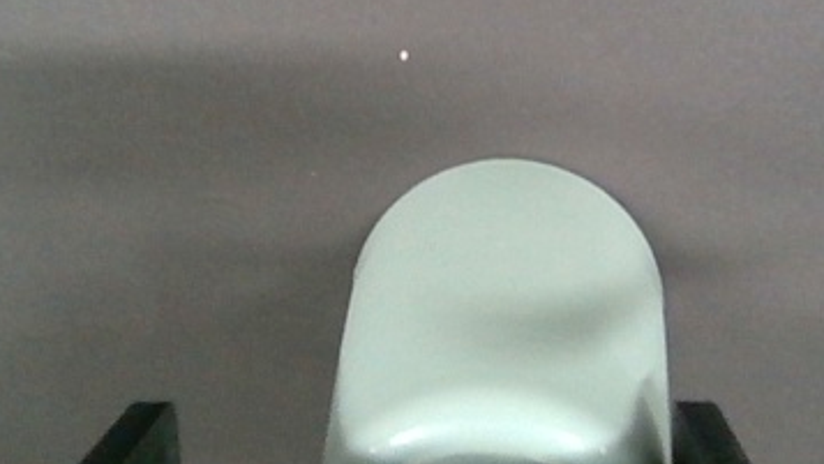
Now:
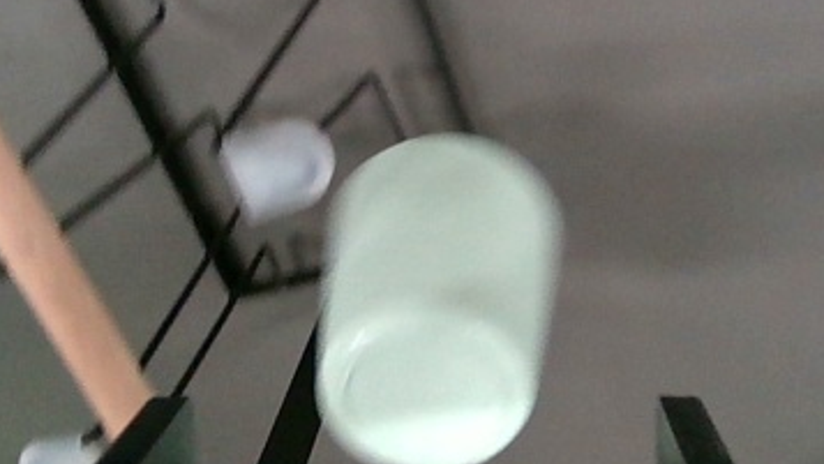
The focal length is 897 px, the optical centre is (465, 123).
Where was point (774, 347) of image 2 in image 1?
out of view
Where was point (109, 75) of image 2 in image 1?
out of view
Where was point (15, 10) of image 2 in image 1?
out of view
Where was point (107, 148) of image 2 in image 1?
out of view
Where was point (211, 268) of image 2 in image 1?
out of view
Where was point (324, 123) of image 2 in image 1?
out of view
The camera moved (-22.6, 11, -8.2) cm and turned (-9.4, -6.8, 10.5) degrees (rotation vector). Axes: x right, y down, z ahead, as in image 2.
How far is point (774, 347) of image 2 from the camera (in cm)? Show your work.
Match in image 1: out of view, so can't triangulate
Estimated depth ≈ 41.0 cm
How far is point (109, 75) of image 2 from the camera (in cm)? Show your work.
Match in image 1: out of view, so can't triangulate
Estimated depth ≈ 36.8 cm
